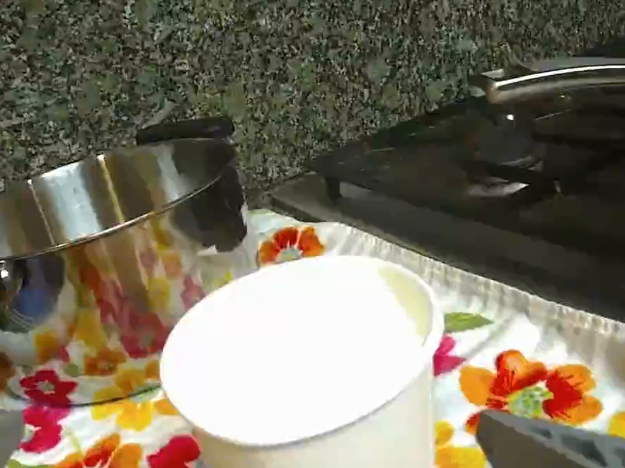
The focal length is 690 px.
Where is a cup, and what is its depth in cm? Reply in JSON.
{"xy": [294, 372], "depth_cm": 22.8}
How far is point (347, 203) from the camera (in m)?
0.568
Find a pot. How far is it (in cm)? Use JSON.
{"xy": [74, 274], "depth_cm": 33.6}
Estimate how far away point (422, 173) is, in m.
0.553
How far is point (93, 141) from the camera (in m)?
0.618
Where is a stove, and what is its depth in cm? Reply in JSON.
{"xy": [577, 196], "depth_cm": 44.3}
